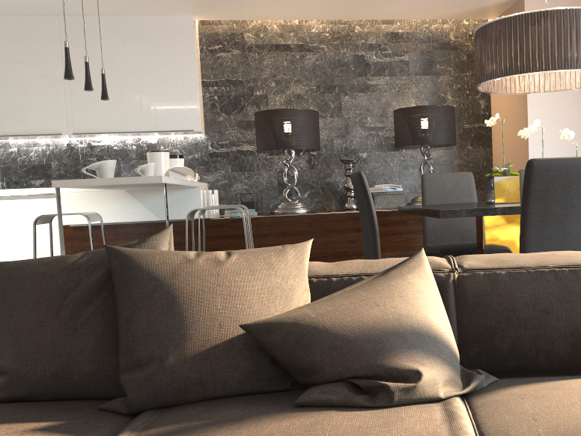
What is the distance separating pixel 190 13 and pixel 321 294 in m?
4.96

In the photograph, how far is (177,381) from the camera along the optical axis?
1390 millimetres

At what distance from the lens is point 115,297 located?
5.16ft

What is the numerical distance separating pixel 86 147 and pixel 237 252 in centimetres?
524

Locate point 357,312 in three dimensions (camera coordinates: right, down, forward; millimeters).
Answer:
(142, 200, 1393)

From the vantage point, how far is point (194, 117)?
618cm

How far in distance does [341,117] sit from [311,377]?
541 centimetres

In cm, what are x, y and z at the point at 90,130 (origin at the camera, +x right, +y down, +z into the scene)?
(-175, -77, 616)

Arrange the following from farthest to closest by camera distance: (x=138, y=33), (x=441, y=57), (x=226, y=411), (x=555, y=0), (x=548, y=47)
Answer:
(x=441, y=57) → (x=138, y=33) → (x=555, y=0) → (x=548, y=47) → (x=226, y=411)

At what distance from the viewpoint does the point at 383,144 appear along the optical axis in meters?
6.58

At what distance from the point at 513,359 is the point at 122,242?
15.5ft

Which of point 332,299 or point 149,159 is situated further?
point 149,159

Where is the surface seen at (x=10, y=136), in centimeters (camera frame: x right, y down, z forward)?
(-241, -70, 614)

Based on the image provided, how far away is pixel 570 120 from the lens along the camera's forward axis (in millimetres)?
5690

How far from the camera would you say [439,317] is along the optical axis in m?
1.45

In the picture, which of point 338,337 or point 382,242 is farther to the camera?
point 382,242

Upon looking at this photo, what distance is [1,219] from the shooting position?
5813mm

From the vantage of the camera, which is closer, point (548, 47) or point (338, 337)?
point (338, 337)

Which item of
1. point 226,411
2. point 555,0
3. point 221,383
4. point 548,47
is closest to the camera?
point 226,411

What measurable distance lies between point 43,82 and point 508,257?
5363mm

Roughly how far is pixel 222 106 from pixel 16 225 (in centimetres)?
210

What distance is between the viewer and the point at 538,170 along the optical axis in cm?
256

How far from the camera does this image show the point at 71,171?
6489 millimetres
